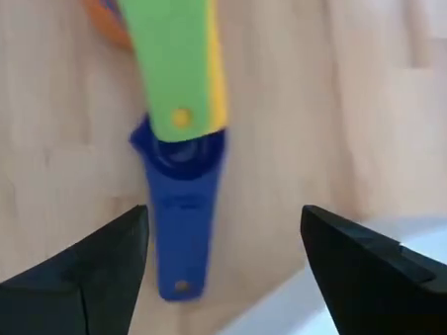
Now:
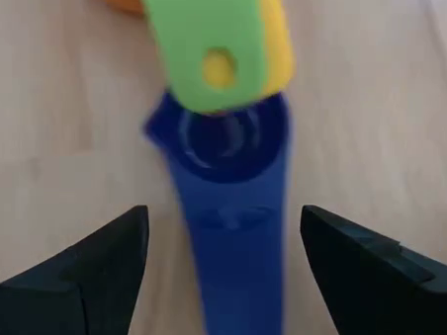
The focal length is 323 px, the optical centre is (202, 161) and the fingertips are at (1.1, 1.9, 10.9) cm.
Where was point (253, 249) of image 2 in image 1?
[193, 220]
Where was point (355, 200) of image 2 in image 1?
[265, 190]
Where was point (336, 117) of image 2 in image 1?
[260, 132]
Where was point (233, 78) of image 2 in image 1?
[190, 124]
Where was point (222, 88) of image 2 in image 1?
[182, 130]
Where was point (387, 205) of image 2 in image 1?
[287, 196]
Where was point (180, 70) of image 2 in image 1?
[158, 115]
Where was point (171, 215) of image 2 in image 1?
[141, 195]
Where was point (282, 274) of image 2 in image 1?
[210, 238]
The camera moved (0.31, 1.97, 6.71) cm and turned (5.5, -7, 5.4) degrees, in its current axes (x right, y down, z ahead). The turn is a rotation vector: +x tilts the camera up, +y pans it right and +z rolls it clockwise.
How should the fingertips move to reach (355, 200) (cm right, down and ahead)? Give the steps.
Match in image 1: (265, 190)
Lens distortion: small
With the camera's turn undone = (265, 190) rotated by (-5.5, 7, -5.4) degrees = (312, 215)
Shift in x = 312 - 355 = -43 px
Pixels from centre = 312 - 202 = 110 px
Depth = (focal length × move right - pixels from centre × move ahead) / shift = (323 × 0.31 - 110 × 6.71) / (-43) = (100.13 - 738.1) / (-43) = -637.97 / (-43) = 14.8 cm
Right of the camera = (x - centre x) × depth / focal length = (355 - 202) × 14.8 / 323 = 7.0 cm
Down from the camera = (y - centre y) × depth / focal length = (200 - 161) × 14.8 / 323 = 1.8 cm
Offset = (right, down, depth) - fingertips = (7.0, 1.8, 14.8) - (1.1, 1.9, 10.9) = (5.9, -0.1, 3.9) cm
Between the fingers? no
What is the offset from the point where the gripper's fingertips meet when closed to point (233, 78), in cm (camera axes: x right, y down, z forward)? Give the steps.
Match in image 1: (190, 124)
Lens distortion: small
With the camera's turn undone = (190, 124) rotated by (-5.5, 7, -5.4) degrees = (227, 155)
Shift in y = 155 - 78 = 77 px
Pixels from centre = 155 - 161 = -6 px
Depth = (focal length × move down - pixels from centre × move ahead) / shift = (323 × 1.97 - (-6) × 6.71) / 77 = (636.31 - (-40.26)) / 77 = 676.57 / 77 = 8.8 cm
Right of the camera = (x - centre x) × depth / focal length = (233 - 202) × 8.8 / 323 = 0.8 cm
Down from the camera = (y - centre y) × depth / focal length = (78 - 161) × 8.8 / 323 = -2.3 cm
Offset = (right, down, depth) - fingertips = (0.8, -2.3, 8.8) - (1.1, 1.9, 10.9) = (-0.3, -4.2, -2.1) cm
Between the fingers? no
